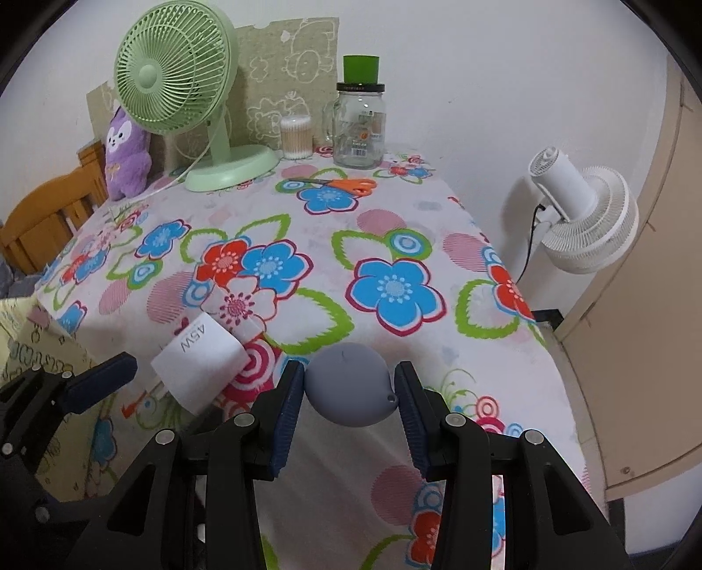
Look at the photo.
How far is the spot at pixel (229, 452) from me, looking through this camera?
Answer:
0.062 metres
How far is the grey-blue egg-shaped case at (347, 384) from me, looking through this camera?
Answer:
0.113 metres
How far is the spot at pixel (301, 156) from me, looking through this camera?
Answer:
0.426 metres
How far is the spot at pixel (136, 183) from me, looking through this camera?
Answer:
0.371 metres
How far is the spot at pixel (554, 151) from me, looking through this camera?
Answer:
0.355 metres
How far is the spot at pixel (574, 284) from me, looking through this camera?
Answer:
0.856 metres
